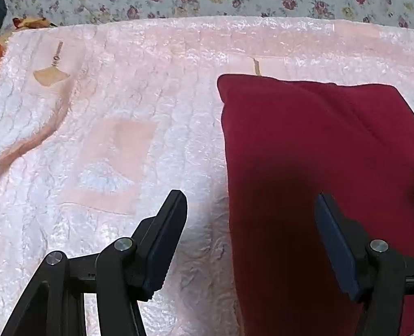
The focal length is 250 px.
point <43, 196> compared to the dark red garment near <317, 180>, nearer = dark red garment near <317, 180>
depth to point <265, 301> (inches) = 5
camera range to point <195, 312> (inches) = 7
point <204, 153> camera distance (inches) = 10
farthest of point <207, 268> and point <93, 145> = point <93, 145>
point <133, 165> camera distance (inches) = 10
